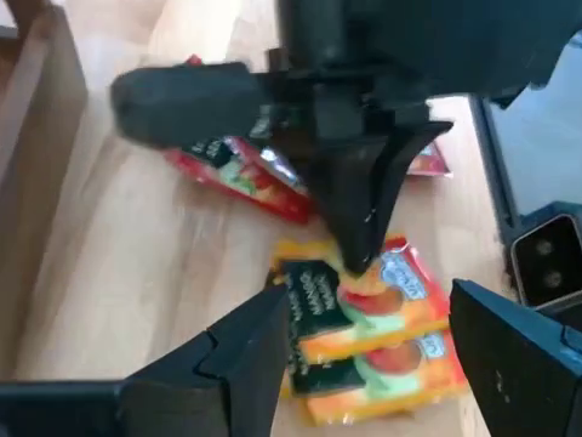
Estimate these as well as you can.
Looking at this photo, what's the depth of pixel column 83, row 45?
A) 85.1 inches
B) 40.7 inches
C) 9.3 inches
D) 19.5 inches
C
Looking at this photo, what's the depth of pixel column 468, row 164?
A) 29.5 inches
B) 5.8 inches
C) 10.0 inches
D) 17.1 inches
C
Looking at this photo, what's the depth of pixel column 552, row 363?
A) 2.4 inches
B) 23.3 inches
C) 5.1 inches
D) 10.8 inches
A
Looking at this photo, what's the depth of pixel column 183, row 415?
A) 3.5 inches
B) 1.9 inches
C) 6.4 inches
B
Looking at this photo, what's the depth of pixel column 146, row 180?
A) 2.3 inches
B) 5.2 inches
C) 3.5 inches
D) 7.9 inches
D
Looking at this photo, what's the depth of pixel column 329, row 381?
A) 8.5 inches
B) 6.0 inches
B
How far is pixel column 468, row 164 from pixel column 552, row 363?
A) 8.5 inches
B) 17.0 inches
A
